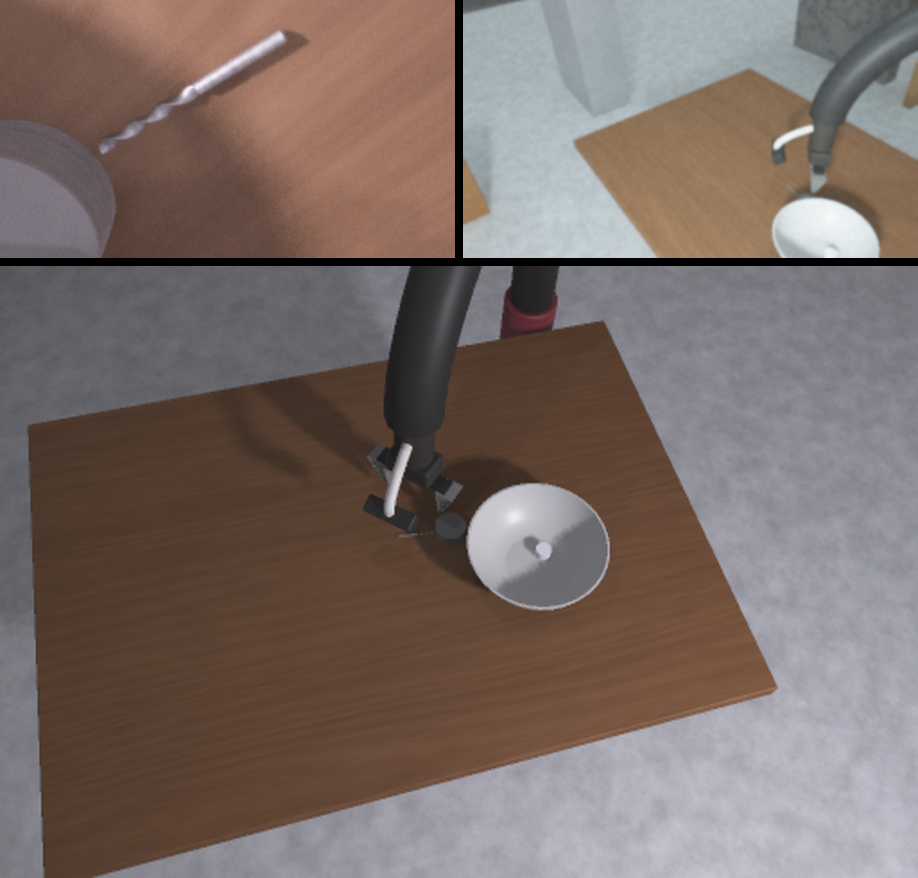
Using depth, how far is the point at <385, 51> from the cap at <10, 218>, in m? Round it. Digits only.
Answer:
0.09
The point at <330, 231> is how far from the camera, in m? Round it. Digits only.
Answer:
0.13
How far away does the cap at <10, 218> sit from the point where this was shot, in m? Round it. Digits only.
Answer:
0.10
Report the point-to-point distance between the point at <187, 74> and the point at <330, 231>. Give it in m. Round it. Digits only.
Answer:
0.05
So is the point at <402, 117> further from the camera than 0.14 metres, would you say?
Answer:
no
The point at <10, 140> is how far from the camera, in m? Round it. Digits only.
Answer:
0.10
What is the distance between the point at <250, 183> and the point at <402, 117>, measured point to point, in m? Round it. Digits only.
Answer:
0.04
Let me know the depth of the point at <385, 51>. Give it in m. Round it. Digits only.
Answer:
0.11
